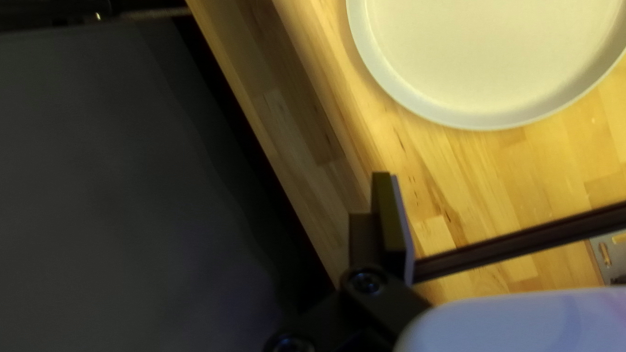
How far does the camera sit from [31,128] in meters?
0.421

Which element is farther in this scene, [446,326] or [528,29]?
[528,29]

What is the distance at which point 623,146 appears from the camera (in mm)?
444

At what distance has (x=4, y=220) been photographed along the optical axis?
1.221 ft

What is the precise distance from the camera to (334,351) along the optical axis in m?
0.092

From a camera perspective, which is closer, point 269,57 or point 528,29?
point 528,29

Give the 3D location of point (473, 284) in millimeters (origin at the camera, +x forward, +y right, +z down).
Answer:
(532, 181, 122)

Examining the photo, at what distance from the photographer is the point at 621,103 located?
0.432 metres

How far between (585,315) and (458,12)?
41.5 centimetres

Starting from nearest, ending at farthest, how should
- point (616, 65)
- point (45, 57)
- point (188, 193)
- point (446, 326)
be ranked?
point (446, 326) → point (616, 65) → point (45, 57) → point (188, 193)

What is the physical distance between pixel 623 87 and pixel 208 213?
456 mm

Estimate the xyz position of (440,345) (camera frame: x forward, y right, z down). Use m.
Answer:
(0.069, 0.019, 0.025)

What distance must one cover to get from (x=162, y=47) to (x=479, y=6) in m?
0.393

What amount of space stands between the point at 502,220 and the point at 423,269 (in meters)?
0.102

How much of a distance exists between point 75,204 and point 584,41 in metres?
0.470

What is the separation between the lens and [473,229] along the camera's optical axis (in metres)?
0.511

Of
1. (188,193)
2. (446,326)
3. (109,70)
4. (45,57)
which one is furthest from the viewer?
(188,193)

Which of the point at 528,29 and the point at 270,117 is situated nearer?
the point at 528,29

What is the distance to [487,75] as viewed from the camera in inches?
17.75

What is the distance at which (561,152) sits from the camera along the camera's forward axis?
1.508 ft

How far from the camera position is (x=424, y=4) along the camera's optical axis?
444 mm

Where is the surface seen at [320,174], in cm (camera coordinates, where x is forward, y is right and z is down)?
(53.5, 0.8, -0.1)

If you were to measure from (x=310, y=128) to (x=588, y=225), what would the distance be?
29.8cm
